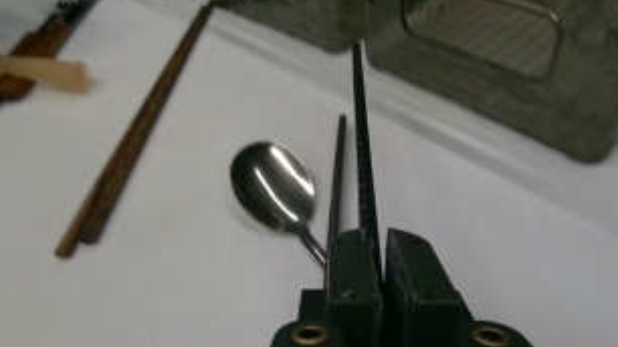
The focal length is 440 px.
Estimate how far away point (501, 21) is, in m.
0.193
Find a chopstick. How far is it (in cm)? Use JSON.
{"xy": [85, 226], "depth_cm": 21.6}
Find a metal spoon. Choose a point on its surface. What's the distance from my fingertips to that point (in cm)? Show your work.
Where the fingertips would meet: pixel (365, 257), depth ≈ 11.2 cm
Metal spoon: pixel (269, 176), depth ≈ 20.8 cm
Ahead = object depth − fingertip depth = 20.8 − 11.2 = 9.6 cm
Right of the fingertips ≈ -3.8 cm
Down from the fingertips ≈ -3.3 cm
Distance = √(ahead² + right² + down²) = √(9.6² + (-3.8)² + (-3.3)²) = 10.8 cm
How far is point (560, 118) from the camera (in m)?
0.200
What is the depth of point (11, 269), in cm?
21.1
